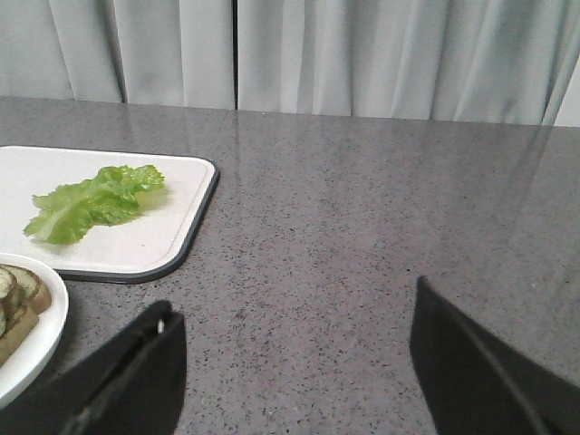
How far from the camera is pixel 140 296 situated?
0.384 meters

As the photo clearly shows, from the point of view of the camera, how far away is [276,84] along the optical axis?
2.504 ft

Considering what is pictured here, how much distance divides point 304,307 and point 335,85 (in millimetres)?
466

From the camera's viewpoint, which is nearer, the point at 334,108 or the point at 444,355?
the point at 444,355

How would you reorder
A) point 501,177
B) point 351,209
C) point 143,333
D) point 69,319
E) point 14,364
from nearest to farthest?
1. point 143,333
2. point 14,364
3. point 69,319
4. point 351,209
5. point 501,177

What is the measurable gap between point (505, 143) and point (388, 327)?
1.516 feet

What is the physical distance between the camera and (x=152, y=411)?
9.4 centimetres

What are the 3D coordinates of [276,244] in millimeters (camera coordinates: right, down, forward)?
(-11, 38, 455)

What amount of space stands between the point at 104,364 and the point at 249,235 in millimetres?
383

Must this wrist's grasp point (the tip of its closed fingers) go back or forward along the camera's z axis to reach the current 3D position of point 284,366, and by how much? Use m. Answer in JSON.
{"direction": "forward", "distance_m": 0.214}

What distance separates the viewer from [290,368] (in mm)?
329

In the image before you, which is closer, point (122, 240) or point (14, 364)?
point (14, 364)

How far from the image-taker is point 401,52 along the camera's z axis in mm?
710

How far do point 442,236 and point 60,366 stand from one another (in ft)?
1.225

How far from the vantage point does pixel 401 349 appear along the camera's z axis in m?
0.349

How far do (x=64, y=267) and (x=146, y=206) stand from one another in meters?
0.116

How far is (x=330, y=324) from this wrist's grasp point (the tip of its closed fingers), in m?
0.260

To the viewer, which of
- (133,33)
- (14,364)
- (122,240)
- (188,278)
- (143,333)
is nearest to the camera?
(143,333)

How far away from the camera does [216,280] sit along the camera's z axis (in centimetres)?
40.6

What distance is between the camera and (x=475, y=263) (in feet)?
1.458

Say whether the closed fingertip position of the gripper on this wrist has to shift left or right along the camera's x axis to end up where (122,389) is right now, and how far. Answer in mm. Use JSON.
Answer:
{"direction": "left", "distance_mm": 32}

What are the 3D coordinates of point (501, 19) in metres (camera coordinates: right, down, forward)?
(0.318, -0.279, 0.669)

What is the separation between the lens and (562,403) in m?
0.066

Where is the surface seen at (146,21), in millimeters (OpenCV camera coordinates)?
(-225, -297, 719)

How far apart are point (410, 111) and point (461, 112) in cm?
8.6

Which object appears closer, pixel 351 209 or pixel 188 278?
pixel 188 278

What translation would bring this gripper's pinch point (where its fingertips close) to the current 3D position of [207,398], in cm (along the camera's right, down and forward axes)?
(-5.8, 9.8, 19.0)
